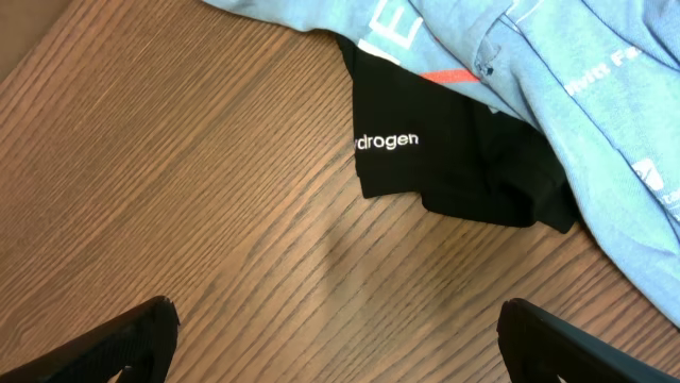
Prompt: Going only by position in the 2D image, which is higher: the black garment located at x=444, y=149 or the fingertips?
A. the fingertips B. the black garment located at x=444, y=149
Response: B. the black garment located at x=444, y=149

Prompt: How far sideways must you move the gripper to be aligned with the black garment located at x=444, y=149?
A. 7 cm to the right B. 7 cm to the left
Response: A. 7 cm to the right

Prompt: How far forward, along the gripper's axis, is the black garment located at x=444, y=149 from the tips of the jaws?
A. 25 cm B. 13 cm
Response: B. 13 cm

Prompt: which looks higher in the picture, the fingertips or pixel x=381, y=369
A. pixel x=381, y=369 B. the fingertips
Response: B. the fingertips

